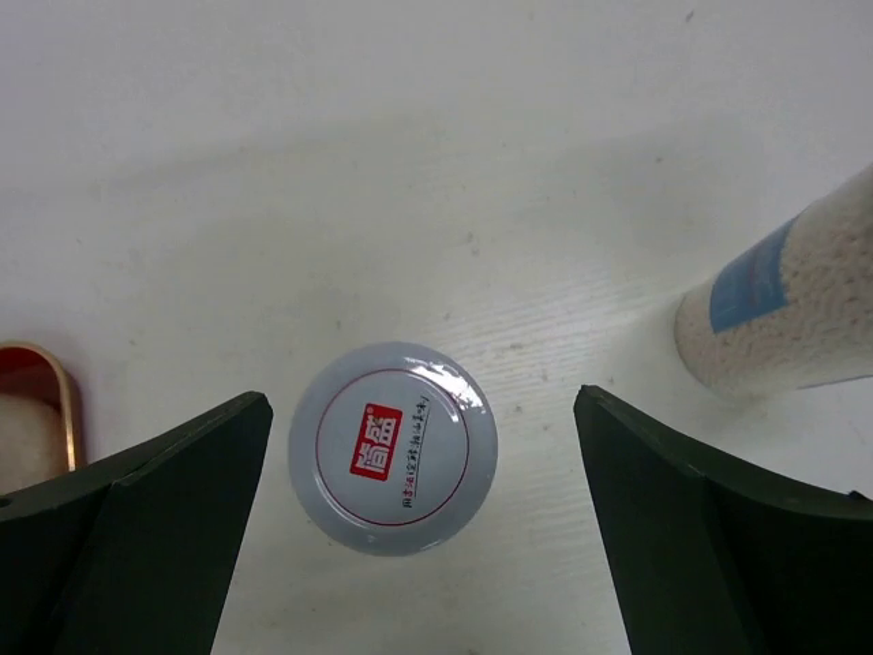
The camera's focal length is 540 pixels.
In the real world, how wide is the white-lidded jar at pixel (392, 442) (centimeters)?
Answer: 6.1 centimeters
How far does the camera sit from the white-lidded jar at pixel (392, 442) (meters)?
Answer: 0.157 meters
